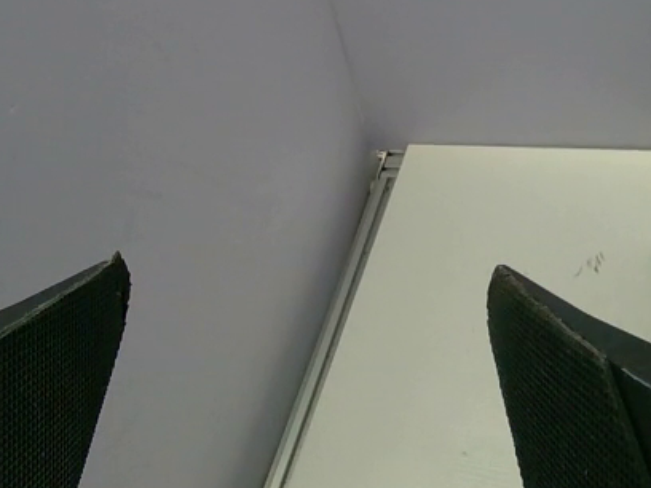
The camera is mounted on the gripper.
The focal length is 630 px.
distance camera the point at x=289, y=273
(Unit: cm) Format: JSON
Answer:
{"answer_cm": 65.4}
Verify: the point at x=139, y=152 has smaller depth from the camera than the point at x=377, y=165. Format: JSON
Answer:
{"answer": true}
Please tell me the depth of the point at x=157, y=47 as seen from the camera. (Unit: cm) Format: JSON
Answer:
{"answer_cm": 43.7}
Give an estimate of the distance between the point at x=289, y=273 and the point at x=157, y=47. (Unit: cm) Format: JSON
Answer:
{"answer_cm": 28.8}
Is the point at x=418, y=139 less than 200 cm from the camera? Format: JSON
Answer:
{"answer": true}
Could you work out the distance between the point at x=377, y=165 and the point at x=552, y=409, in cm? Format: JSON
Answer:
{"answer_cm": 76.1}
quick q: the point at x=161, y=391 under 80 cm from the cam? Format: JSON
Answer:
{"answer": true}
